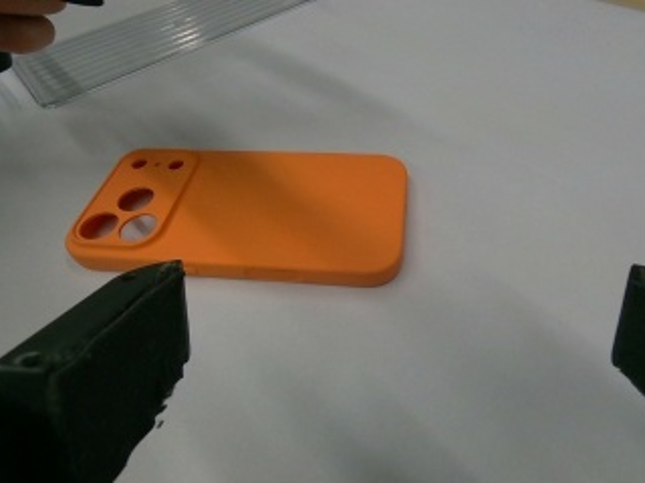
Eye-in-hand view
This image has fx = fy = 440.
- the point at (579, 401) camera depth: 142 mm.
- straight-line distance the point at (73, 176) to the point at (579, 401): 272 mm.
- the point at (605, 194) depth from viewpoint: 200 mm.
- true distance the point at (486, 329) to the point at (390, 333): 37 mm.
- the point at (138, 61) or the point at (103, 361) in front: The point at (103, 361).
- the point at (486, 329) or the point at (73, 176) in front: The point at (486, 329).
